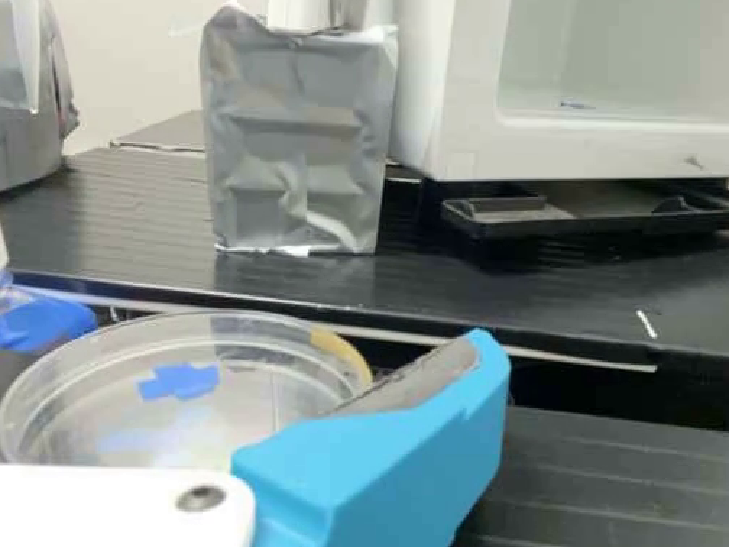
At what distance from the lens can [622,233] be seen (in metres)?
0.407

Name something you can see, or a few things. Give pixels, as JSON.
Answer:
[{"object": "round dish", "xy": [58, 391]}]

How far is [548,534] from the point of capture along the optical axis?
0.154 meters

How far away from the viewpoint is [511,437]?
0.188m

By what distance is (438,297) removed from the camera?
0.990 ft

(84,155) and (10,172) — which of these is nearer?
(10,172)

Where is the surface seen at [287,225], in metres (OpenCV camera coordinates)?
(-0.041, -0.026, 0.341)

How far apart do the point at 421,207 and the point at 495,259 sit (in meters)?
0.069

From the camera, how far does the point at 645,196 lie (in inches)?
16.76

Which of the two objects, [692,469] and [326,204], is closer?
[692,469]

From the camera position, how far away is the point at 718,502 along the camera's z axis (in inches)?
6.60

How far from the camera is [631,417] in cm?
28.1

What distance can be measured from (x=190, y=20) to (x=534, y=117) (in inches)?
33.08

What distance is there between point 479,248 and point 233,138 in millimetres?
151

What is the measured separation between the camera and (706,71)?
0.500 meters

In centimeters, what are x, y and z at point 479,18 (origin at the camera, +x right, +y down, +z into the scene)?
(5.8, -12.9, 31.4)

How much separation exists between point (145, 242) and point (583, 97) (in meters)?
0.371

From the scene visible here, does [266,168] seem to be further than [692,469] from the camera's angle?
Yes
